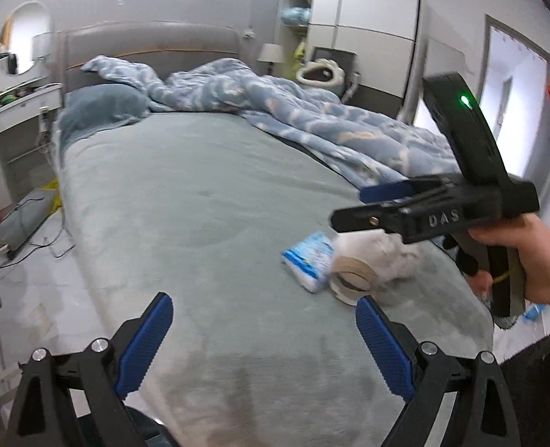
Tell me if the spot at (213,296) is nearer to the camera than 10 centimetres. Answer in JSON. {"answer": false}
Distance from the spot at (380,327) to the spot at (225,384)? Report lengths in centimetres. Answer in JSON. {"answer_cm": 13.5}
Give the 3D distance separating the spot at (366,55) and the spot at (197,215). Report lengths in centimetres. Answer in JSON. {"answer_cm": 218.9}
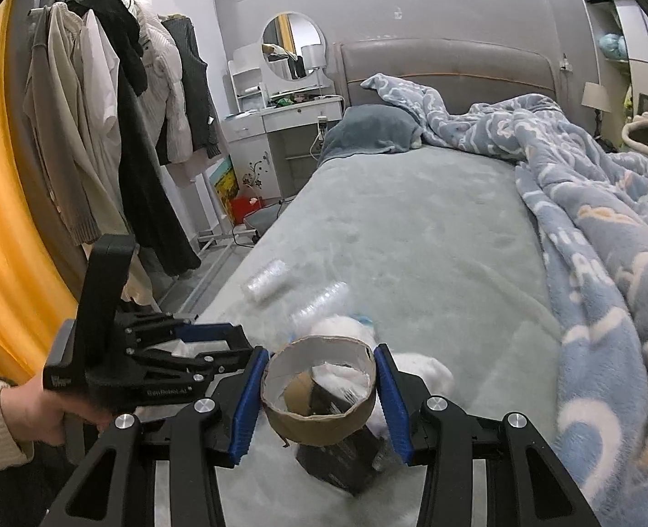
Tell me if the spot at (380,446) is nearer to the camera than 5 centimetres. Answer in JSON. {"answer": false}
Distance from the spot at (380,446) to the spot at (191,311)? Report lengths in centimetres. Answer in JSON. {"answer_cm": 109.2}
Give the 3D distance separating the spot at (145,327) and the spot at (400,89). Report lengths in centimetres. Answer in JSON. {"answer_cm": 137.0}
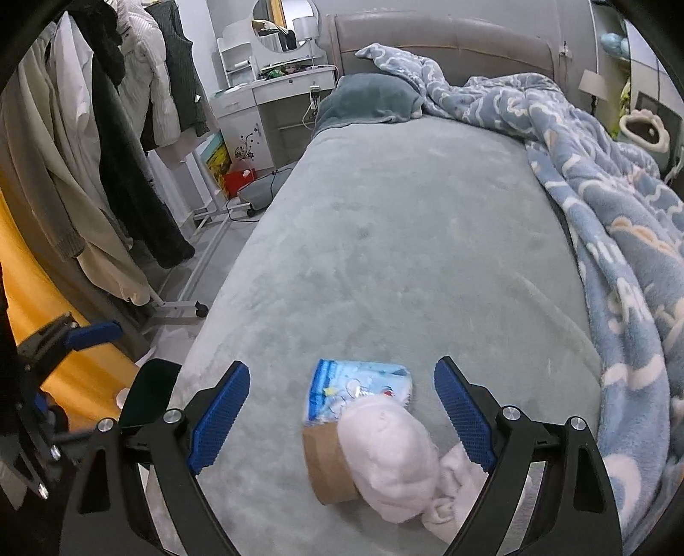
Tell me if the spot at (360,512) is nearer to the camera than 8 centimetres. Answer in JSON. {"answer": false}
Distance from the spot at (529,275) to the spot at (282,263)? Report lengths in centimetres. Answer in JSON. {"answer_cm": 28.9}
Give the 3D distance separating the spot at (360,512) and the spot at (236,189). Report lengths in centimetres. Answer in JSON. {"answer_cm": 167.8}
